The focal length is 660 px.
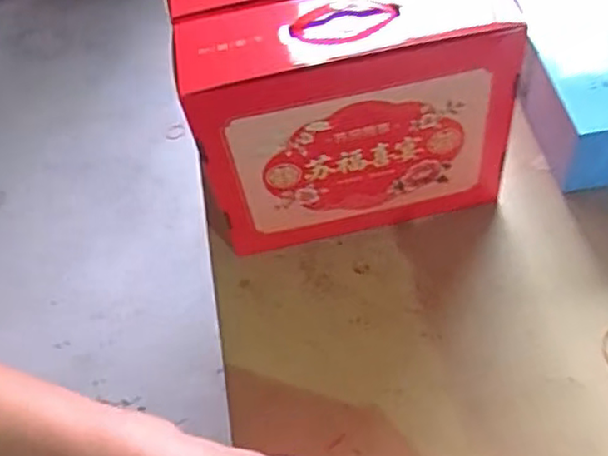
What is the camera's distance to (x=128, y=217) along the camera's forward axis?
1793 mm

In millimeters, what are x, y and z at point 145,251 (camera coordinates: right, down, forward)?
(-398, 59, 1681)

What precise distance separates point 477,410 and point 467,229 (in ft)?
0.743

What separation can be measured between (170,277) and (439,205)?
0.944 metres

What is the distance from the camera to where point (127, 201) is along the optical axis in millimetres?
1840

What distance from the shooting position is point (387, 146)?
0.699 meters

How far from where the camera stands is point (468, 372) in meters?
0.698

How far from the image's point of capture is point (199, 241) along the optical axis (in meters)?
1.642

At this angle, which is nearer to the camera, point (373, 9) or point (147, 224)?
point (373, 9)

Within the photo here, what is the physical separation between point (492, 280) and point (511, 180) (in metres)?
0.152

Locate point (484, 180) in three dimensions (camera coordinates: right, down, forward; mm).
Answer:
(217, -58, 780)

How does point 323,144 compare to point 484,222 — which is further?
point 484,222

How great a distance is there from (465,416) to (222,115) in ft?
1.283

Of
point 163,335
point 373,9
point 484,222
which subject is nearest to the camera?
point 373,9

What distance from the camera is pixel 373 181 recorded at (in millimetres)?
745

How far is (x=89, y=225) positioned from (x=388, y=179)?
1.250m

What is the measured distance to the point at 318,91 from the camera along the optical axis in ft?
2.046

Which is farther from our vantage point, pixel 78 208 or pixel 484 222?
pixel 78 208

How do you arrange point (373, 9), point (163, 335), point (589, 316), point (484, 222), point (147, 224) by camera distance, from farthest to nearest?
1. point (147, 224)
2. point (163, 335)
3. point (484, 222)
4. point (589, 316)
5. point (373, 9)

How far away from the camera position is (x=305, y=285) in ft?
2.606

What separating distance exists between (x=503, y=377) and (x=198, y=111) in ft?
1.365

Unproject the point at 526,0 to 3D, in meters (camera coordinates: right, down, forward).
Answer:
(0.314, -0.320, 0.895)

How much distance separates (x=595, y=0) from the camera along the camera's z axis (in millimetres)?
911
